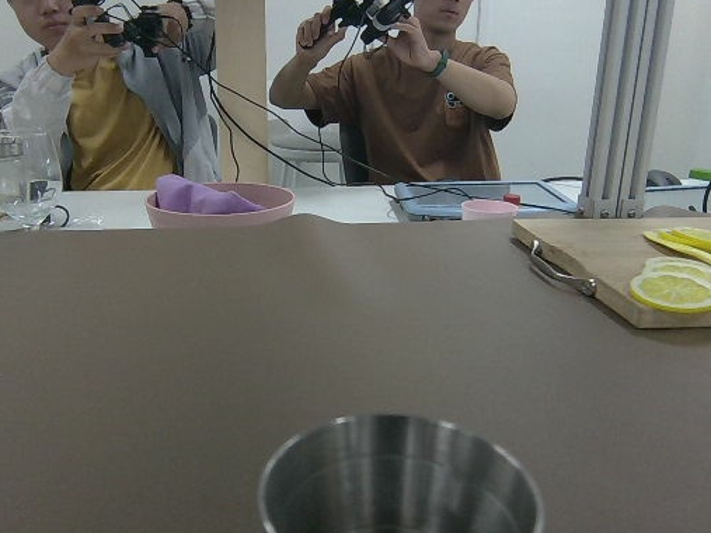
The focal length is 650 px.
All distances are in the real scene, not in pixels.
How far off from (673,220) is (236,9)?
0.84 m

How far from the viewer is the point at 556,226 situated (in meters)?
0.66

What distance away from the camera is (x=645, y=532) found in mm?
273

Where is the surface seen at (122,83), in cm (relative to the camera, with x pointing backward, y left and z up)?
(-156.7, 57.0, 44.8)

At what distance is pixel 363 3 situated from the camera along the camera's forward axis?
4.169ft

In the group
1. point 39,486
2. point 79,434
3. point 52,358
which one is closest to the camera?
point 39,486

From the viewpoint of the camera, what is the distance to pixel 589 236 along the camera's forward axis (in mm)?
628

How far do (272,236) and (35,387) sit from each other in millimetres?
327

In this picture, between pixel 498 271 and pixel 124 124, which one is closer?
pixel 498 271

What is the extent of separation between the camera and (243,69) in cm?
121.0

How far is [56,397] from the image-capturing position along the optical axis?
1.173 feet

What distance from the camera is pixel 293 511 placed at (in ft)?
0.39

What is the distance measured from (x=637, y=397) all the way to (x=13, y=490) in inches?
12.78

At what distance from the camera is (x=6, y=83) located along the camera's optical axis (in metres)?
1.51

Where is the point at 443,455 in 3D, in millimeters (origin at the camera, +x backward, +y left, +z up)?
(-124, -17, -35)

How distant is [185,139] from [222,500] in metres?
1.47

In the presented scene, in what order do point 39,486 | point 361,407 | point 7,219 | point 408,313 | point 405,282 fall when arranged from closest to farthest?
point 39,486 < point 361,407 < point 408,313 < point 405,282 < point 7,219

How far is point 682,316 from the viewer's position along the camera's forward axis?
460mm

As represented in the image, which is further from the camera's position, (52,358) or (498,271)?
(498,271)

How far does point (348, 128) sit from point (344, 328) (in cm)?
145.1

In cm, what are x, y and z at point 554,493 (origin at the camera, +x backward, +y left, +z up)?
(-29.4, -8.8, -10.0)

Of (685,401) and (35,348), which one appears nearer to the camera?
(685,401)

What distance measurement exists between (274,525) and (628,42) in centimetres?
70.2
